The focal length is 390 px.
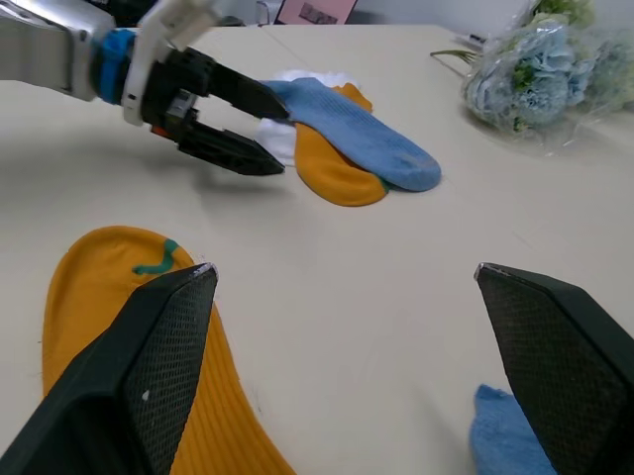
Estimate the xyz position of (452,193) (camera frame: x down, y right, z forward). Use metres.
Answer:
(-0.037, 0.118, 0.338)

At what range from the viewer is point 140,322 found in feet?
0.216

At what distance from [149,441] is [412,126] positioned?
0.420 meters

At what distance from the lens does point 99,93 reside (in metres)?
0.256

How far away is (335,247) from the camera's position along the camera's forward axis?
26.2 cm

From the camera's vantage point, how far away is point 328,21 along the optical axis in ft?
3.454

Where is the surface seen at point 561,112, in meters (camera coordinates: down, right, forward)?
(-0.137, 0.270, 0.424)

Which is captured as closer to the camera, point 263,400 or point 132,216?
point 263,400

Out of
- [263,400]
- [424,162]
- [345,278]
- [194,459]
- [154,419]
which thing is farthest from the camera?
[424,162]

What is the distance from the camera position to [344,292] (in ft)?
0.762

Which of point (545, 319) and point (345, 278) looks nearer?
point (545, 319)

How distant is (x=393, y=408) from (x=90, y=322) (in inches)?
5.95

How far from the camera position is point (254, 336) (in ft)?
0.663

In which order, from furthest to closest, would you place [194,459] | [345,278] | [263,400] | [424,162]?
1. [424,162]
2. [345,278]
3. [263,400]
4. [194,459]

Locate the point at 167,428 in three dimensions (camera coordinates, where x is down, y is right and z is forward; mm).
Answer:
(35, -27, 69)

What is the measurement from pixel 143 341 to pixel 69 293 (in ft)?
0.552

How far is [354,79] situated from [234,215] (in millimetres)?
305

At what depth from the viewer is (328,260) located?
25.2 cm

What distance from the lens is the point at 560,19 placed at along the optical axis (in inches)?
18.17

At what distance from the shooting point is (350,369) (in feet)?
0.644

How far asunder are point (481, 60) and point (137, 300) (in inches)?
18.63

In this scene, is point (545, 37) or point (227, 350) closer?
point (227, 350)

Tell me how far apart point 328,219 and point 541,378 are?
21.8cm
